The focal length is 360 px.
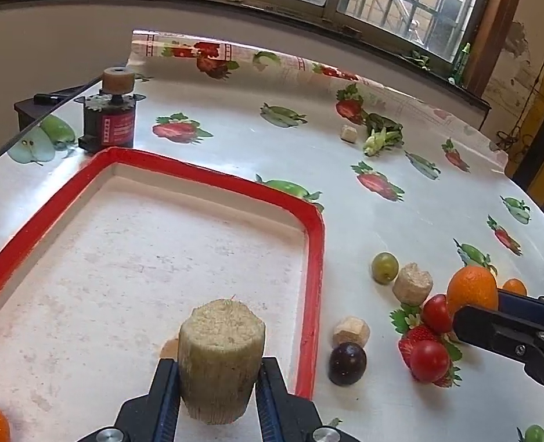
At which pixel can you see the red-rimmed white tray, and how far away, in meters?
(319, 266), 0.263 meters

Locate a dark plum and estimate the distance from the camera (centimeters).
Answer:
(346, 364), 21.0 centimeters

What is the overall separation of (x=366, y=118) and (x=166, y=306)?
0.571 metres

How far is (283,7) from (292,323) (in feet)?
4.551

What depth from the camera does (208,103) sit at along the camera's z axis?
532mm

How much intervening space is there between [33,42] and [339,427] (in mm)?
1670

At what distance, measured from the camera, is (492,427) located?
0.222 metres

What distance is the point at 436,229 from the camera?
432mm

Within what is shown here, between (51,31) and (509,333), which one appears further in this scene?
(51,31)

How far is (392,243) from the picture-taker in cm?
37.1

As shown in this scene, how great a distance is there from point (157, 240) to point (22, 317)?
0.392 ft

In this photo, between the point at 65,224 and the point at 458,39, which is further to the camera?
the point at 458,39

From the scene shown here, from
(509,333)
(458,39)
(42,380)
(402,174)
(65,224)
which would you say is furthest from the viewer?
(458,39)

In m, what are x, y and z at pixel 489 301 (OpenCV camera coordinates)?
(0.114, 0.036, 0.157)

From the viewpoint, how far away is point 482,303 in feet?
0.513

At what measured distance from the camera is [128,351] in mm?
189

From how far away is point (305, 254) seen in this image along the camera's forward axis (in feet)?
1.007

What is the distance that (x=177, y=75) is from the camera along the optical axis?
0.584 meters

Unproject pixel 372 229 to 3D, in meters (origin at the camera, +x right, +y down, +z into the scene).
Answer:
(0.109, 0.006, 0.378)

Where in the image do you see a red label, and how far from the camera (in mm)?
[108,122], 329 mm
